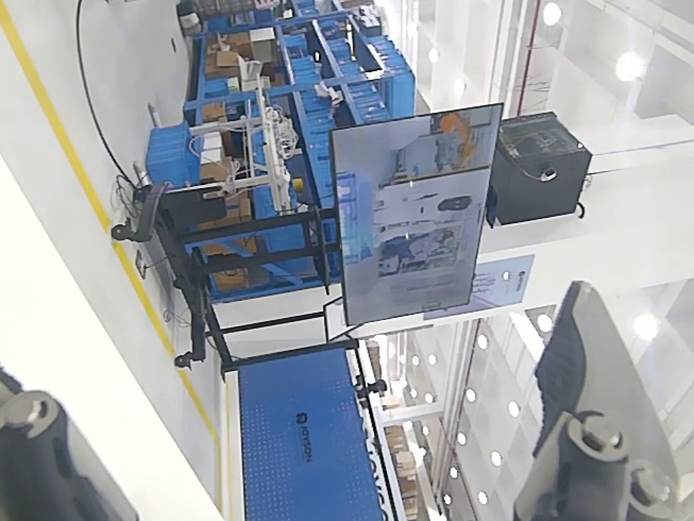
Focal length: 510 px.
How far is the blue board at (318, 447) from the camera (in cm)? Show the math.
True size: about 91.7 cm
Edge pixels: (242, 462), (365, 438)
Apparent size = sqrt((365 - 242)^2 + (462 - 438)^2) = 125 px
Distance = focal length * true size / apparent size = 510 * 91.7 / 125 = 374.1 cm
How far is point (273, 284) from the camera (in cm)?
361.7
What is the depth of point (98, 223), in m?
2.172
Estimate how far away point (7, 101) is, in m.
1.582
